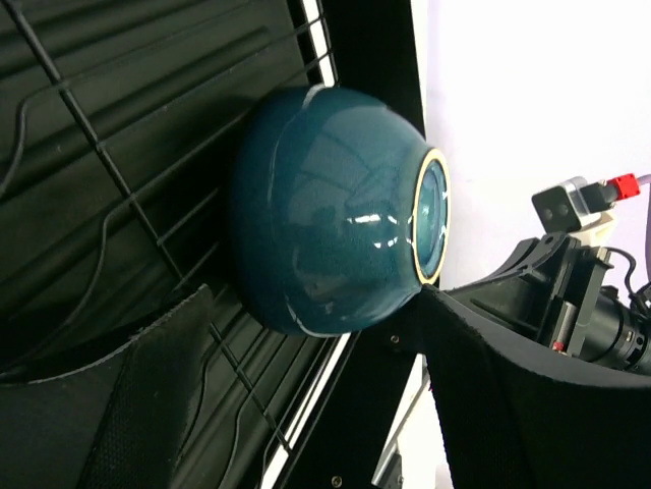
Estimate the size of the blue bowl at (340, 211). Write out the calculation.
Real span ≈ 10.8 cm
Edge pixels: (339, 88), (339, 333)
Apparent span = 333 − 88 = 245 px
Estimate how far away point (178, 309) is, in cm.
11.4
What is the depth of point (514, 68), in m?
0.550
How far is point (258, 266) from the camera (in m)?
0.160
